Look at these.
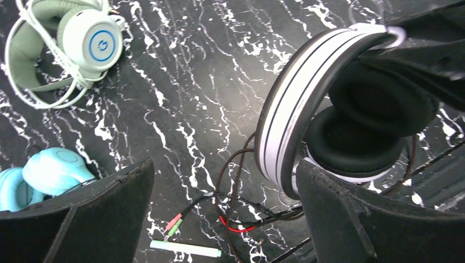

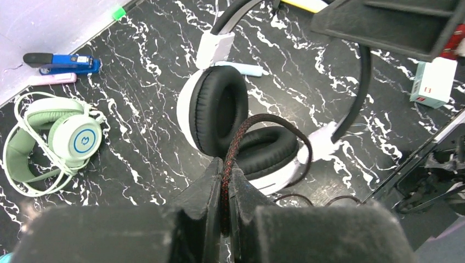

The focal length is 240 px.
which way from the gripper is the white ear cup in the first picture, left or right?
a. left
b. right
a
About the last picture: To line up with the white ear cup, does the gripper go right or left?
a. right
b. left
b
